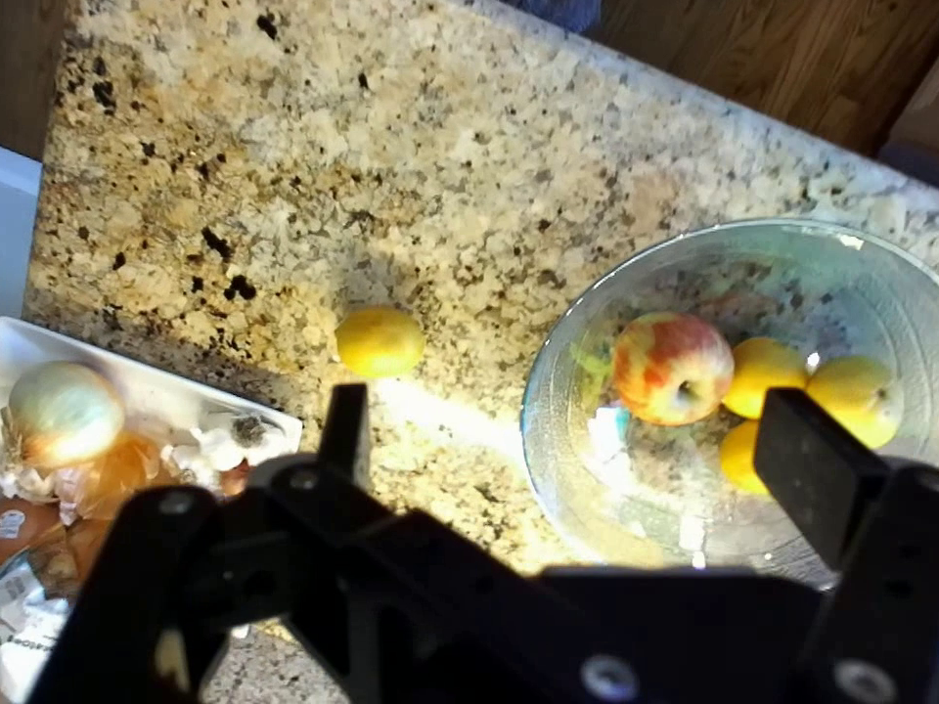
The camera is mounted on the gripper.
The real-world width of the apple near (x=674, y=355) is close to 81 mm.
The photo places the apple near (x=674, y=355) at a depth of 485 mm.
